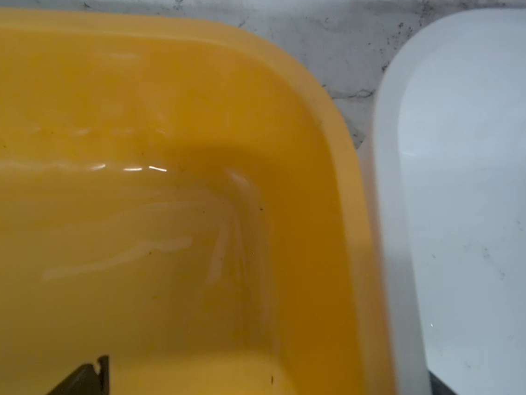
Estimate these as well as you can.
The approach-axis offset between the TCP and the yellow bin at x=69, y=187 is 7 cm.
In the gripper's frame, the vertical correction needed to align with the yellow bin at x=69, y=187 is 3 cm up.
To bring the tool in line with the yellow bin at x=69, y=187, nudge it left.
